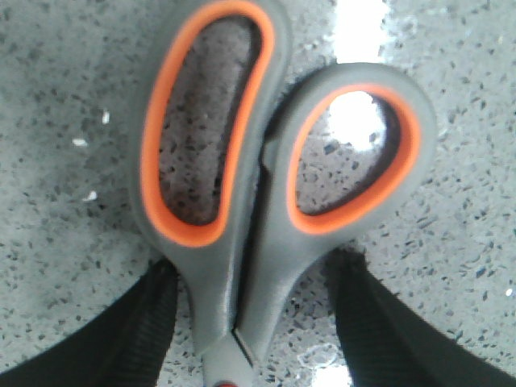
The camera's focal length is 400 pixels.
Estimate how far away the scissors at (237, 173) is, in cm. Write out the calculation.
True size ≈ 6.7 cm
Endpoints: (139, 92), (330, 250)
Apparent size = √((330 − 139)² + (250 − 92)²) = 248 px
Distance = focal length × true size ÷ apparent size = 400 × 6.7 ÷ 248 = 10.8 cm
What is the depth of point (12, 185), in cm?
11.6
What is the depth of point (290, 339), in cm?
13.0
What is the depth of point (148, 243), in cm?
12.1
